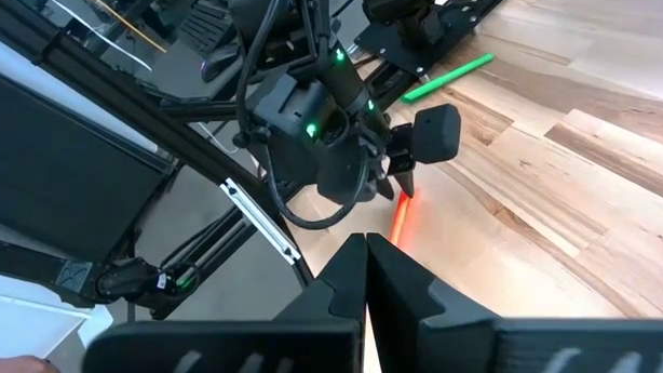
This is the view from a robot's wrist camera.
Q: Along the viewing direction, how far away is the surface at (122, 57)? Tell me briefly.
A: The z-distance from the camera to the surface at (122, 57) is 258.4 centimeters.
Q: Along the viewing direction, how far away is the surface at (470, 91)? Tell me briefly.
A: The z-distance from the camera to the surface at (470, 91) is 48.0 centimeters.
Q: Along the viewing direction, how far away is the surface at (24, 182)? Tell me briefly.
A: The z-distance from the camera to the surface at (24, 182) is 229.4 centimeters.
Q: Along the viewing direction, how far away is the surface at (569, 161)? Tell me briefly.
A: The z-distance from the camera to the surface at (569, 161) is 35.8 centimeters.
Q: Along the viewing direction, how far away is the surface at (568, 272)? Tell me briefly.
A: The z-distance from the camera to the surface at (568, 272) is 30.9 centimeters.
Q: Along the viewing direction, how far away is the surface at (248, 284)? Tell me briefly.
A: The z-distance from the camera to the surface at (248, 284) is 179.4 centimeters.
